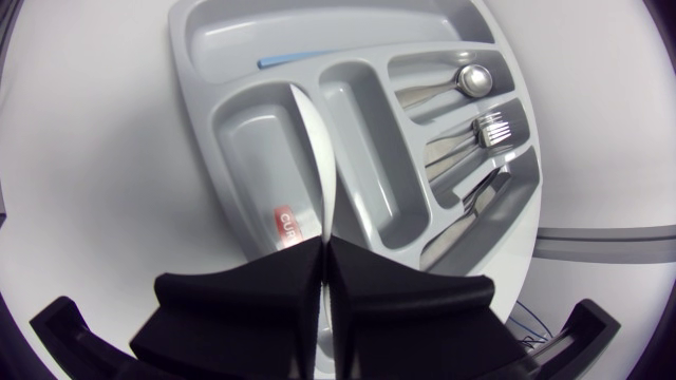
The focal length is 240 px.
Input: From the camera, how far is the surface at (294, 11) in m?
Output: 0.167 m.
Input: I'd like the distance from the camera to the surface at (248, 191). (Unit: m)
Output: The depth is 0.149 m.
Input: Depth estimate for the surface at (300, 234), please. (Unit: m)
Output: Looks like 0.160 m.
